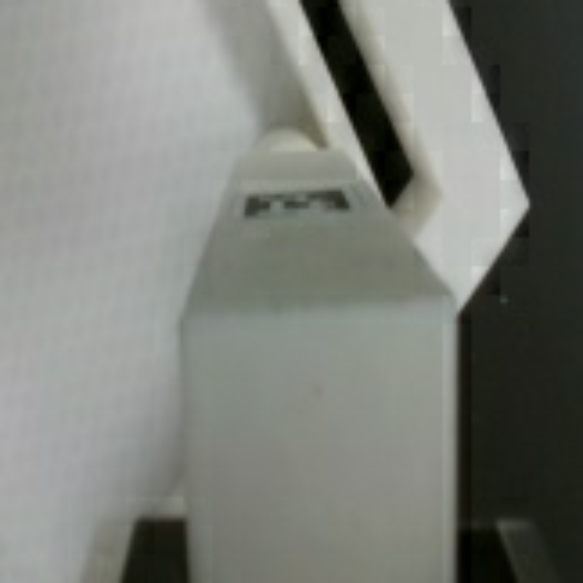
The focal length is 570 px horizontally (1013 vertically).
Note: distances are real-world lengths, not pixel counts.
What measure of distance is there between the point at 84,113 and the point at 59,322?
0.137 feet

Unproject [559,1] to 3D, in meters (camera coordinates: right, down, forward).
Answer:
(0.095, -0.058, 0.203)

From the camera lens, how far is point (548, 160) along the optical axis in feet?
0.692

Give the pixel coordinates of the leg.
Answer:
(318, 404)

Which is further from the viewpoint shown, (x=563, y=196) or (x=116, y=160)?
(x=563, y=196)

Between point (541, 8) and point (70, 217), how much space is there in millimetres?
170

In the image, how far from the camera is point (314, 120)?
0.192m

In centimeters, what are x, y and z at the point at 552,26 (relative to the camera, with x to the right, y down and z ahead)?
(9.3, -5.3, 20.4)

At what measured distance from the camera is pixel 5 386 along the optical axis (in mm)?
196

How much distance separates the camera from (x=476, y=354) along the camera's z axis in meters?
0.218

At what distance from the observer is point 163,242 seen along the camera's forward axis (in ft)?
0.642

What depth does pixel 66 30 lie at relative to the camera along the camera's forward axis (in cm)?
18.3

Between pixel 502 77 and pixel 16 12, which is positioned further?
pixel 502 77

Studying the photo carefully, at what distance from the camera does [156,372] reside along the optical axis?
0.201 meters

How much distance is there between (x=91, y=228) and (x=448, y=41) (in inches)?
4.78

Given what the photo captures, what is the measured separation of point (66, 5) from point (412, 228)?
0.119 meters

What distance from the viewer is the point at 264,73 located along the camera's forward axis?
0.192 meters
